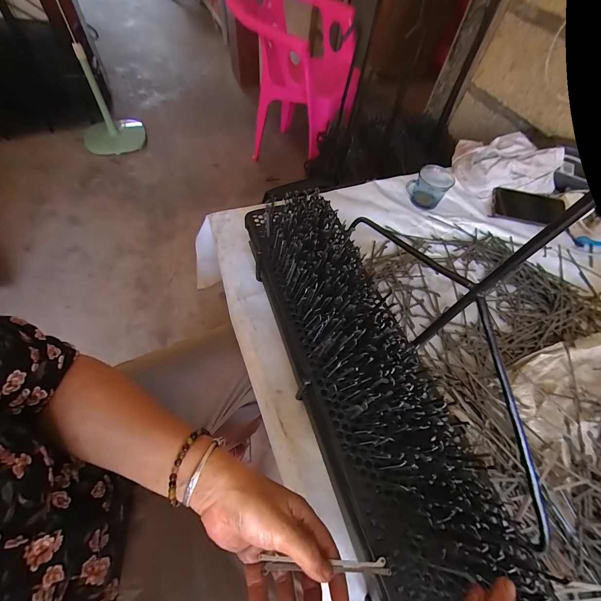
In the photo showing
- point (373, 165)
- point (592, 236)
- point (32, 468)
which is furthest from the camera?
point (373, 165)

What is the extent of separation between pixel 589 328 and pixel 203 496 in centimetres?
67.7

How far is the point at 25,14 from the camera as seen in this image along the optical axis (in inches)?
49.66

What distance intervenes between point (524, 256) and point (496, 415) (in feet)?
0.908

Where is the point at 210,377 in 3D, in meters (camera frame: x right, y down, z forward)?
(-0.145, 0.125, 0.473)

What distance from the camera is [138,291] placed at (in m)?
1.190

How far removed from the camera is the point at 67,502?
0.265m

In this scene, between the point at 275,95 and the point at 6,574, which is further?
the point at 275,95

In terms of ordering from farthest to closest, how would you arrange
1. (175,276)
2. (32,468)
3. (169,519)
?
(175,276) → (169,519) → (32,468)

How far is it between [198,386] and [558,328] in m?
0.623

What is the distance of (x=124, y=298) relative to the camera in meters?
1.185

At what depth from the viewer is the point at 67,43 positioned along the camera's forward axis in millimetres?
1287

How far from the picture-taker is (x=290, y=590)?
0.836 feet

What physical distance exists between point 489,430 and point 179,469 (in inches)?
15.35

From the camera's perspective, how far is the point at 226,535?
0.808 ft

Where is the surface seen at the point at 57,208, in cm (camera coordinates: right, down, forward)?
(-112.6, -42.4, 134.9)

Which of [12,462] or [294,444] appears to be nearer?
[12,462]

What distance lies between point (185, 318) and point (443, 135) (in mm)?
1248

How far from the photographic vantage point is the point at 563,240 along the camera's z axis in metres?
0.639

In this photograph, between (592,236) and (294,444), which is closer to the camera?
(294,444)

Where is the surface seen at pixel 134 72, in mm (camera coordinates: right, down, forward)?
(-1038, -1428, 1824)

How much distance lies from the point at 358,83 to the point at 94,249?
4.105 ft

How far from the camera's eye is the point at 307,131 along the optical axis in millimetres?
1675
